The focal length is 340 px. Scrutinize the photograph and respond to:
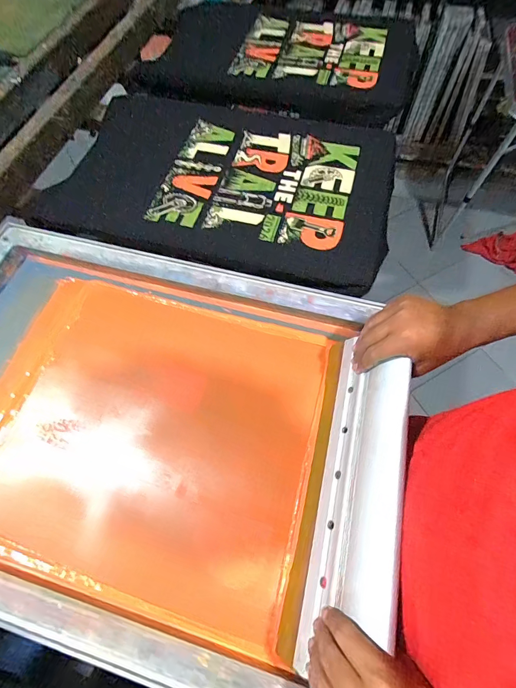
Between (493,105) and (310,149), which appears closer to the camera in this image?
(310,149)

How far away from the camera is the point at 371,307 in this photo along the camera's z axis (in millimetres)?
495

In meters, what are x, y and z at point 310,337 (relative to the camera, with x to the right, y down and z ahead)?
(0.077, -0.009, 0.502)

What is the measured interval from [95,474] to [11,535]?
10.3 centimetres

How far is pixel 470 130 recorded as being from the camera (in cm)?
188.5

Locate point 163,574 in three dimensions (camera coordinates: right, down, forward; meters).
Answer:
(-0.107, 0.260, 0.385)

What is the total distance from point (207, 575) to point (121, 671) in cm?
10.7

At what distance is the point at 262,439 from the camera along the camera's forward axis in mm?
452

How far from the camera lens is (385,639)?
26.9 centimetres

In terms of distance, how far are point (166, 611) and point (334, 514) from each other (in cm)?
20.7

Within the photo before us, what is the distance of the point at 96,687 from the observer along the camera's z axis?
0.345 meters

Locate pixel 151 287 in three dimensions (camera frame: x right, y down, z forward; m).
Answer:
(-0.171, -0.090, 0.546)

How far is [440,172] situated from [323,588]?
2333 millimetres

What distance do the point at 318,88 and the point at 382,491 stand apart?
0.890m

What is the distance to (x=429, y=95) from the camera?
1.633m

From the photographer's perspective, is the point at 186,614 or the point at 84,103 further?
the point at 84,103

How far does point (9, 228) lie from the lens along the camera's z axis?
0.568 metres

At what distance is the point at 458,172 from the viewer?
191.5cm

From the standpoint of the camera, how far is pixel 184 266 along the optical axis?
53.3 centimetres

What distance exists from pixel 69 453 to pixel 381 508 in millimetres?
377

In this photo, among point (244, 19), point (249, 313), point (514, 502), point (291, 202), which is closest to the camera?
point (514, 502)

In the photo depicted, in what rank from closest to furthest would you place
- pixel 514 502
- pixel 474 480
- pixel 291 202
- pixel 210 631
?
pixel 514 502 < pixel 474 480 < pixel 210 631 < pixel 291 202
